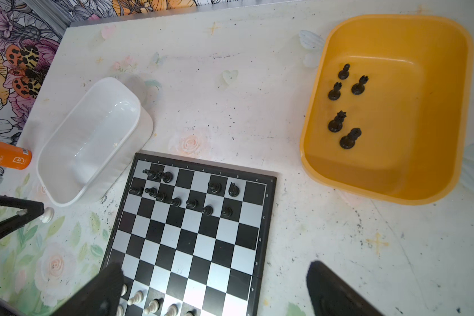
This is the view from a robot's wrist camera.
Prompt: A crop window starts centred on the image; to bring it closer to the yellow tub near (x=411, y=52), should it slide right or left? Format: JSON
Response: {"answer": "right"}

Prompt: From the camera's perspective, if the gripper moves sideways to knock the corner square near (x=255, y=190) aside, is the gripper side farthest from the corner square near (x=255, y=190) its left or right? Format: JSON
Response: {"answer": "left"}

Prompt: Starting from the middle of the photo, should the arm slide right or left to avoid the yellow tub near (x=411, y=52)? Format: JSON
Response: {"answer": "left"}

